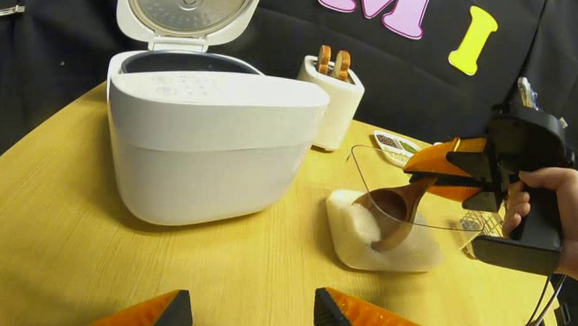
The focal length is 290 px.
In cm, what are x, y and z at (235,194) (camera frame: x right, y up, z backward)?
(-5.7, -3.8, -29.6)

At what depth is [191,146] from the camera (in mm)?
227

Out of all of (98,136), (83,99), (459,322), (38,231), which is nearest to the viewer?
(38,231)

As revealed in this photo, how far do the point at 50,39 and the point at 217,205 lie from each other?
830mm

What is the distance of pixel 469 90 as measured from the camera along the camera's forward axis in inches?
34.73

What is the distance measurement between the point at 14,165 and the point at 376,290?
561 millimetres

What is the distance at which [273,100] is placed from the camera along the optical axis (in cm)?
24.6

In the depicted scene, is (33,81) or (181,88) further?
(33,81)

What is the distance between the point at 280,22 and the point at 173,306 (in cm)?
79.3

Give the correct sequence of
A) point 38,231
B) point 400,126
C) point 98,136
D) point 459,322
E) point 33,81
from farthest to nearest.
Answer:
point 400,126 > point 33,81 > point 98,136 > point 459,322 > point 38,231

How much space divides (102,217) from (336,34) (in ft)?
2.549

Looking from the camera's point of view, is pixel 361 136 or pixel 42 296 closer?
pixel 42 296

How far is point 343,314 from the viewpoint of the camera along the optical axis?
0.114 metres

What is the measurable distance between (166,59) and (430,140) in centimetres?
95.9

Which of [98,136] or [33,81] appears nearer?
[98,136]

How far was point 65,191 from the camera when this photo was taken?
0.943 feet

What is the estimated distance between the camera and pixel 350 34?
746 mm

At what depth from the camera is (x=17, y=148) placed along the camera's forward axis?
0.304 metres

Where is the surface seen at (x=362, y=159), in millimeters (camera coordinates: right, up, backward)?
(170, 11, -635)

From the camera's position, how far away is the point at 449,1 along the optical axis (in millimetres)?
667

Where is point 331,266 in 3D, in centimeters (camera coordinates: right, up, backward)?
(5.8, -14.9, -33.9)

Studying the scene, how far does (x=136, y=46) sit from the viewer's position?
664 millimetres

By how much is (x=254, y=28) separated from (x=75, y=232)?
2.332ft
